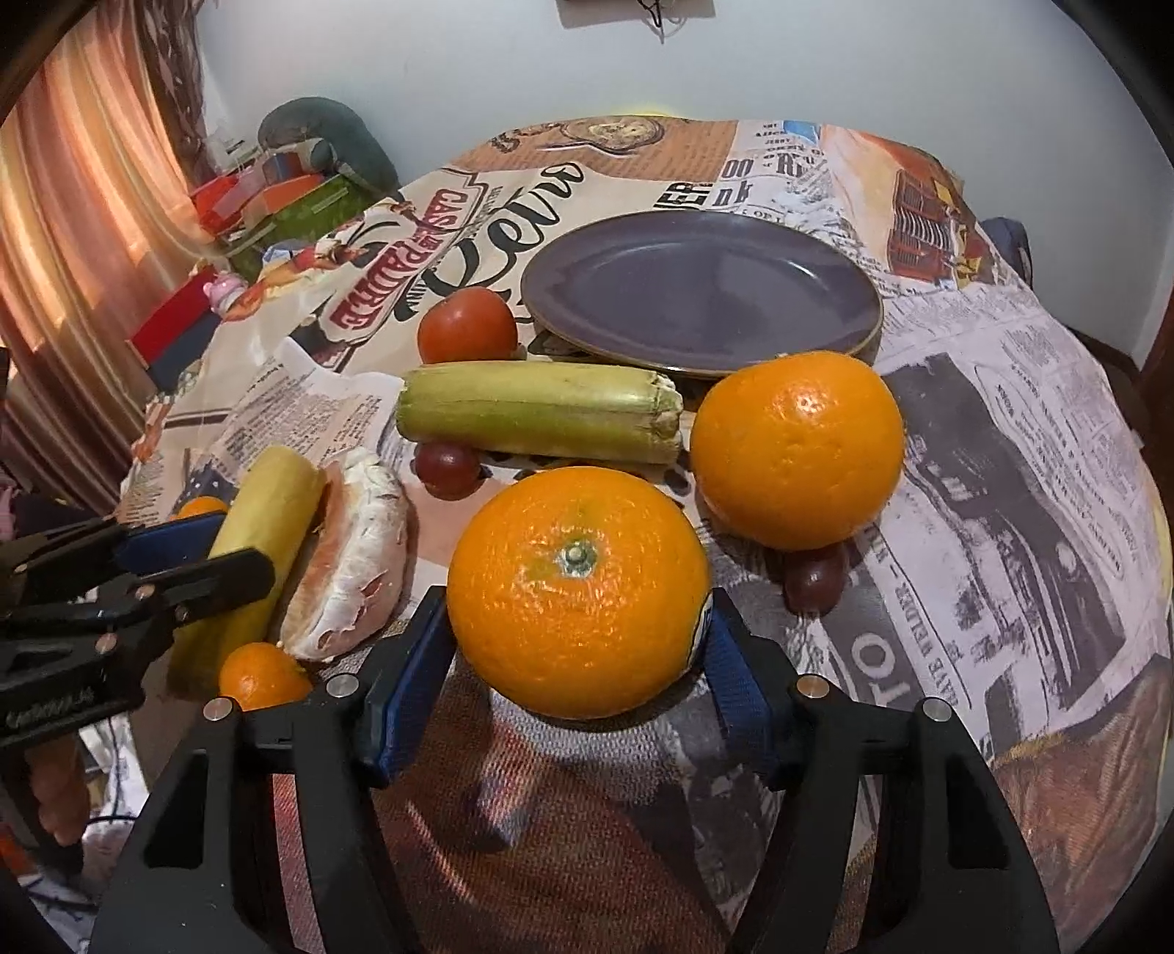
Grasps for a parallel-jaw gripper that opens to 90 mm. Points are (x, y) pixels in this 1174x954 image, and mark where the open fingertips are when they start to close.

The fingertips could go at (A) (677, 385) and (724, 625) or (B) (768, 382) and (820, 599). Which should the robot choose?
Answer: B

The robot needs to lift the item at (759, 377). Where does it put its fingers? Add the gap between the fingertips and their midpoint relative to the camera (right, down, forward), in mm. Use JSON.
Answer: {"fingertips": [[652, 476], [914, 470]], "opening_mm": 88, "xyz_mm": [66, -4, 124]}

